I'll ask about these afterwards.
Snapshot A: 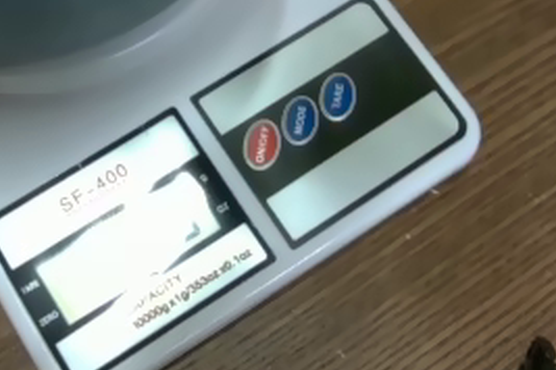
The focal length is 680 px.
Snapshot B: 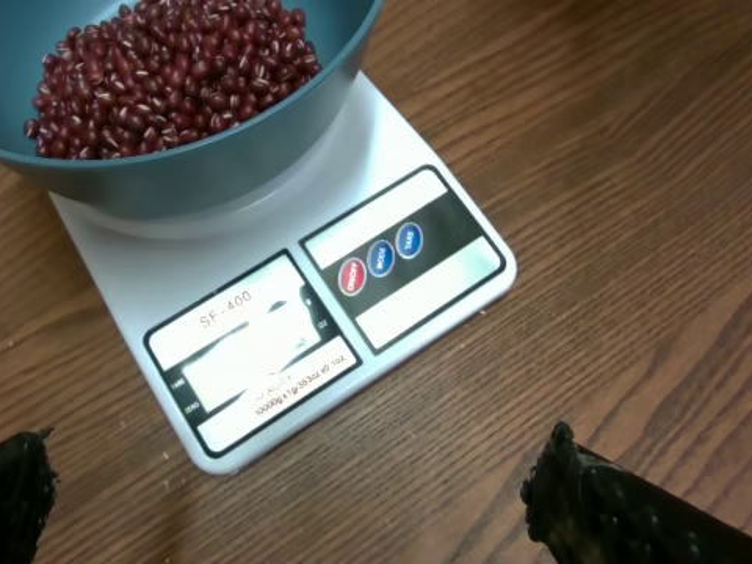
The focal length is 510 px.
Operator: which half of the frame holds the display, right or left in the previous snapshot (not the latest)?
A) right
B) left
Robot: B
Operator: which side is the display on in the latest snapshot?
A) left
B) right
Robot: A
